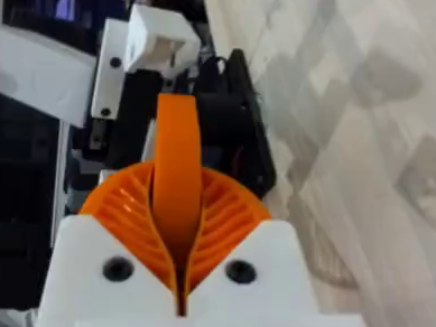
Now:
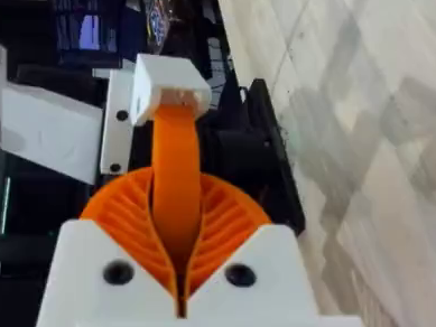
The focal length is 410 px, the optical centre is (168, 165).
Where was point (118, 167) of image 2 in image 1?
[108, 112]
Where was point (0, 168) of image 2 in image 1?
out of view
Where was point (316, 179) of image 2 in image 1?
[287, 138]
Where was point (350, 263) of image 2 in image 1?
[315, 213]
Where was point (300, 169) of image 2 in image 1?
[273, 129]
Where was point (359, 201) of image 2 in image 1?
[326, 155]
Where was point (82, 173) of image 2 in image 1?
[72, 115]
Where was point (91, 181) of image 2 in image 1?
[80, 124]
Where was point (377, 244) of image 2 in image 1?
[340, 192]
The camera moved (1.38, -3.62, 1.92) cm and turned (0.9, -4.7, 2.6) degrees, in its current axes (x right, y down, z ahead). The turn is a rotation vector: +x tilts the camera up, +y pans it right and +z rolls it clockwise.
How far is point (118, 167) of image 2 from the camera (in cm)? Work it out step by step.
In image 1: (108, 112)
Lens distortion: small
Corrected for the turn = (108, 112) rotated by (-0.9, 4.7, -2.6) degrees = (140, 121)
Shift in y = 121 − 167 = -46 px
Pixels from centre = 121 − 165 = -44 px
Depth = (focal length × move down − pixels from centre × move ahead) ÷ shift = (410 × (-3.62) − (-44) × 1.92) ÷ (-46) = (-1484.2 − (-84.48)) ÷ (-46) = -1399.72 ÷ (-46) = 30.4 cm
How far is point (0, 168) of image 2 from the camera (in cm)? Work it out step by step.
In image 1: out of view, so can't triangulate
Depth ≈ 349.0 cm
